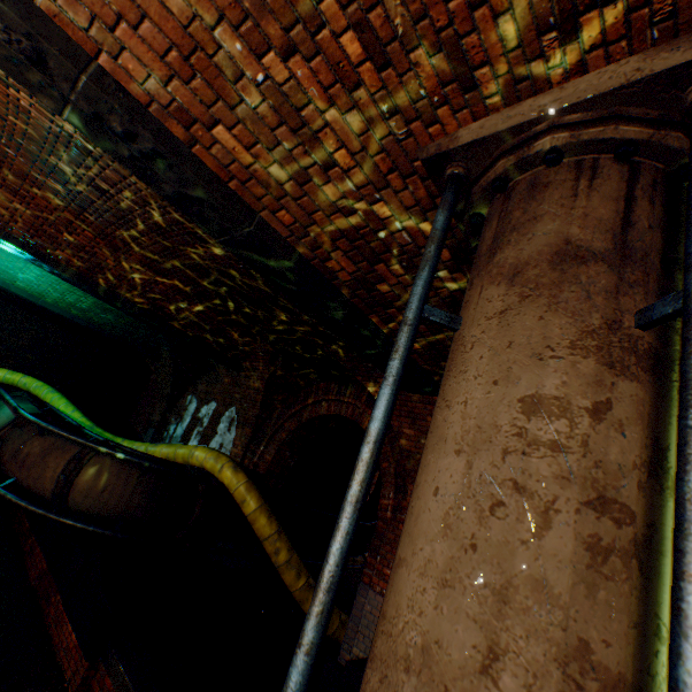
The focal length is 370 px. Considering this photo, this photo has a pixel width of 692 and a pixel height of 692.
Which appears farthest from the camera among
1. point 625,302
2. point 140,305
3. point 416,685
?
point 140,305

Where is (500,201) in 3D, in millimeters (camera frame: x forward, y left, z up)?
(2084, -867, 810)

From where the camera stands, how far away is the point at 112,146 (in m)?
2.53

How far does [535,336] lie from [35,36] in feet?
9.50

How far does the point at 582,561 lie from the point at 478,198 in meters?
1.87

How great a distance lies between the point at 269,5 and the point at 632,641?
286cm

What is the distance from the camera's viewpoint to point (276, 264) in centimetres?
329

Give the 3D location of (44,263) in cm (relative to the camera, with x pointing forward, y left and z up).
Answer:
(588, 488, 133)

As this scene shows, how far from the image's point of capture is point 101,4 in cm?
186

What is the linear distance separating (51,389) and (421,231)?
1175cm

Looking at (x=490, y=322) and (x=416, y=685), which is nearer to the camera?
(x=416, y=685)

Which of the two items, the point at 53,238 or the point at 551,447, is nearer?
the point at 551,447

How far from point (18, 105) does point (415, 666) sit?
4694 mm

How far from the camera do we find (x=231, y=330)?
714cm

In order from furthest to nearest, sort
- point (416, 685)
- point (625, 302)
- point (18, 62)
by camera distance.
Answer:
point (18, 62)
point (625, 302)
point (416, 685)

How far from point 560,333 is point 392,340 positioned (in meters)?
2.85

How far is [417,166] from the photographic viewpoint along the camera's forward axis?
7.74 ft

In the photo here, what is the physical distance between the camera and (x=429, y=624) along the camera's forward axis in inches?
49.5

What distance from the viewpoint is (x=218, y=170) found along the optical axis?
8.62ft

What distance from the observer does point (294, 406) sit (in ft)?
27.8

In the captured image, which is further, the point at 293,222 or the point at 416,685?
the point at 293,222

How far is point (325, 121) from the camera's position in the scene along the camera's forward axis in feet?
7.24

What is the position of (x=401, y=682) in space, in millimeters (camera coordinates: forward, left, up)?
(1234, -187, -1132)
